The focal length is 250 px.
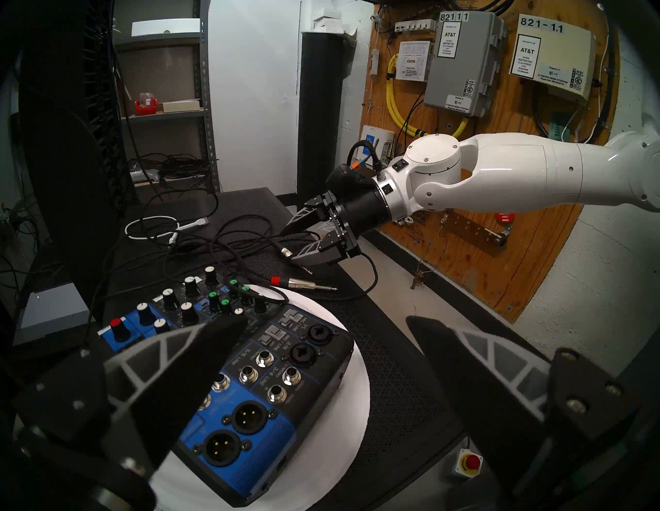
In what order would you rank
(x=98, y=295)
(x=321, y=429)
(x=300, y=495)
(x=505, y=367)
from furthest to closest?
(x=98, y=295)
(x=321, y=429)
(x=300, y=495)
(x=505, y=367)

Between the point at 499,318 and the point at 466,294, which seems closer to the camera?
the point at 499,318

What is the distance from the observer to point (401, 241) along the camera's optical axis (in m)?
1.413

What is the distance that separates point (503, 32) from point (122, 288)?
1226 millimetres

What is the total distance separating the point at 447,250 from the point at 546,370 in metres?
1.234

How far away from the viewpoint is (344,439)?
0.195 metres

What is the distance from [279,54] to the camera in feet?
4.603

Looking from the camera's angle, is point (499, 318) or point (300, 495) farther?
point (499, 318)

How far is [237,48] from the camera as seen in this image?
1264 mm

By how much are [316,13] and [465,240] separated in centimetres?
153.6

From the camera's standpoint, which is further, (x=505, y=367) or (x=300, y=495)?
(x=300, y=495)

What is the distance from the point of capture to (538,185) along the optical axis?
0.858 ft

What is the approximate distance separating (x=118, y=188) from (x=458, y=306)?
4.521ft

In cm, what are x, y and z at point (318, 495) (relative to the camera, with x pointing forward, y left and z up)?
(15.8, 0.9, -17.8)

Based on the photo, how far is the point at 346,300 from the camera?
33.7cm

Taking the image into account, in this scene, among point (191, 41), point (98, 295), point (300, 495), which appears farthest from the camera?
point (191, 41)

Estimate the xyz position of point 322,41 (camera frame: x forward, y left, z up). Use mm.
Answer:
(1252, 39, 1198)

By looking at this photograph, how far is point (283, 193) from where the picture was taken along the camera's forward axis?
194.8 cm

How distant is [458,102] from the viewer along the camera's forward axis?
2.630 ft

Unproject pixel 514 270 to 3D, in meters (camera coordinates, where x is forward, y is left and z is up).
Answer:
(0.939, -0.742, -0.062)

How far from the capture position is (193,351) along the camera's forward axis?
0.077 meters

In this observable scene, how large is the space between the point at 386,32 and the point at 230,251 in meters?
1.341

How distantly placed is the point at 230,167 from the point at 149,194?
567 millimetres
